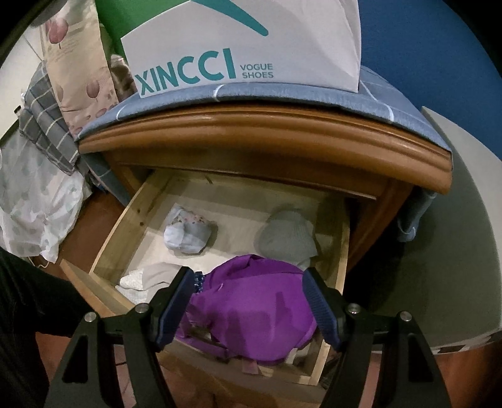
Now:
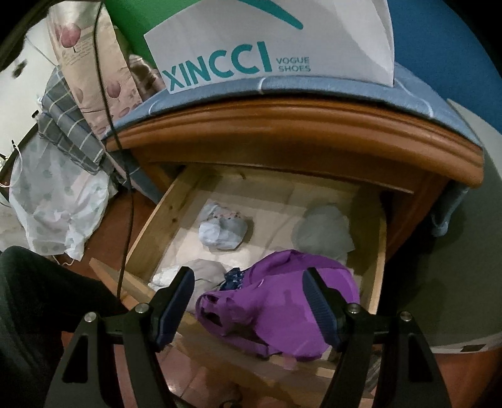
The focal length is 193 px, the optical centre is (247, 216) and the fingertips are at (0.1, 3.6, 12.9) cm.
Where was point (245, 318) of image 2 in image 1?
[203, 321]
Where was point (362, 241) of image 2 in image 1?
[325, 247]
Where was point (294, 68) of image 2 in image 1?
[257, 74]
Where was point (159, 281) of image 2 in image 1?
[125, 284]
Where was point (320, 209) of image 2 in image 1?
[283, 215]
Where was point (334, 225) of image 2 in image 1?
[297, 231]
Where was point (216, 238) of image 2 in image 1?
[180, 242]
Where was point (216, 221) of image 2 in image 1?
[180, 225]
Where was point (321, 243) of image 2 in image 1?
[282, 248]
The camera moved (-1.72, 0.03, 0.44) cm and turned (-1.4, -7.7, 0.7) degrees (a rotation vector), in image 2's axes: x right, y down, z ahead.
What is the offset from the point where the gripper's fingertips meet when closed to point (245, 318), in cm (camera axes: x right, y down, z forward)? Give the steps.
Match in image 1: (203, 321)
Lens distortion: too large to triangulate
Estimated depth ≈ 17.1 cm
Right of the camera ≈ -0.2 cm
Down from the camera ≈ 10.0 cm
From the fingertips = (right, down, depth) - fingertips = (-0.2, 10.0, 17.1) - (0.1, 3.6, 12.9) = (-0.3, 6.4, 4.2) cm
Would the fingertips close on that exact spot? no
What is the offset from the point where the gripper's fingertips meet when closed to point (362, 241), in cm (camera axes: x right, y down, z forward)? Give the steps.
Match in image 1: (325, 247)
Lens distortion: too large to triangulate
Estimated depth ≈ 25.9 cm
Right of the camera ≈ 17.7 cm
Down from the camera ≈ 3.9 cm
From the fingertips = (right, down, depth) - fingertips = (17.7, 3.9, 25.9) - (0.1, 3.6, 12.9) = (17.6, 0.3, 13.0) cm
Would the fingertips close on that exact spot? no
